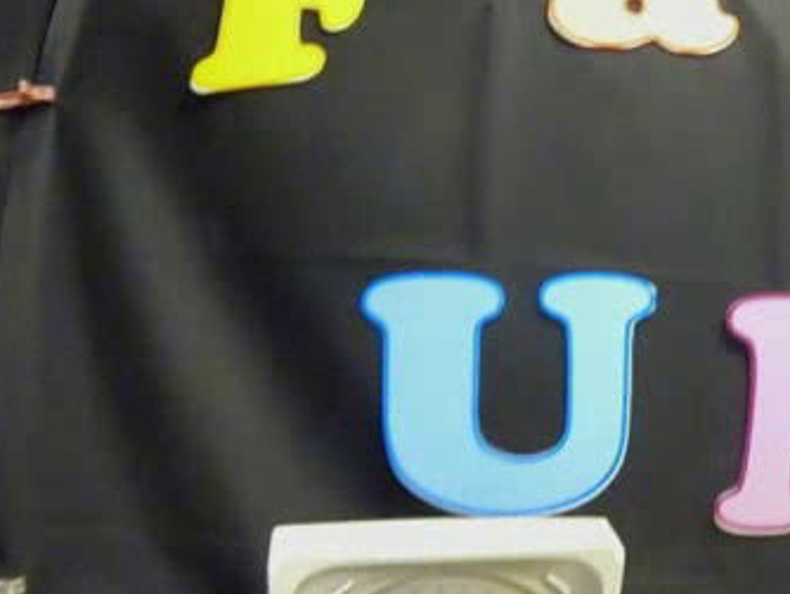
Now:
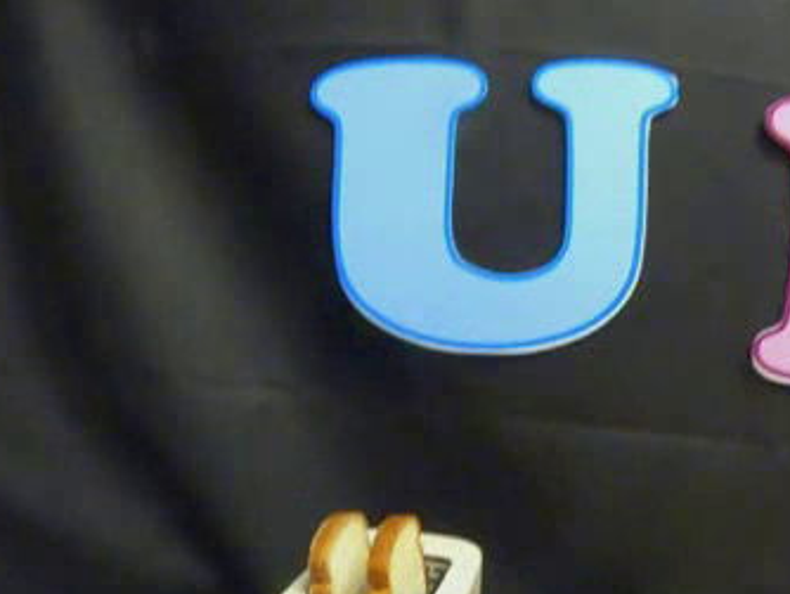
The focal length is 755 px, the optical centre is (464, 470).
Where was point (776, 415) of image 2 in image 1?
[735, 556]
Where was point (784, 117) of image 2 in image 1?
[741, 315]
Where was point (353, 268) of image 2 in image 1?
[402, 453]
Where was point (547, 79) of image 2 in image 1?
[551, 292]
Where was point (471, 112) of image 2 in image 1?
[491, 322]
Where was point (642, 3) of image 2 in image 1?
[629, 212]
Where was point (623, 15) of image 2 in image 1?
[613, 224]
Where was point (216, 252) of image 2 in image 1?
[288, 430]
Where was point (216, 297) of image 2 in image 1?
[289, 466]
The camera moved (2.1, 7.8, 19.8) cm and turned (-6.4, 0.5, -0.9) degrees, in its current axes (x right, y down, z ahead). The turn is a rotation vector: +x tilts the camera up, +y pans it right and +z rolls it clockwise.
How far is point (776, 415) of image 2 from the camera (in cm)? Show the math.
Match in image 1: (735, 556)
Lens distortion: too large to triangulate
Depth ≈ 64.1 cm
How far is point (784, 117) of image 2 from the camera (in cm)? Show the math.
Match in image 1: (741, 315)
Lens distortion: too large to triangulate
Depth ≈ 56.6 cm
